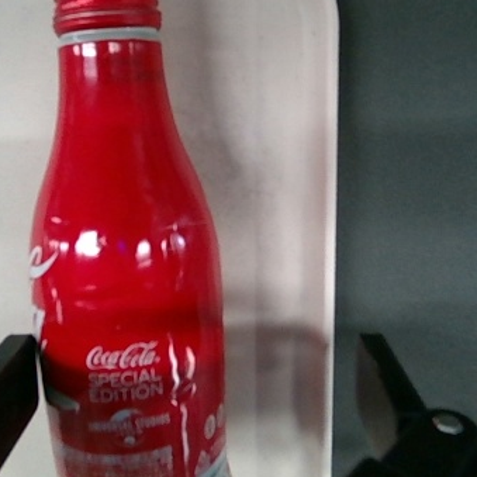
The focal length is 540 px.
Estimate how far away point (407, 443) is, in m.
0.090
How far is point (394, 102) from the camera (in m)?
0.175
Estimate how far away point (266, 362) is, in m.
0.184
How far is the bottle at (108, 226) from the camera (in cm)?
13.8
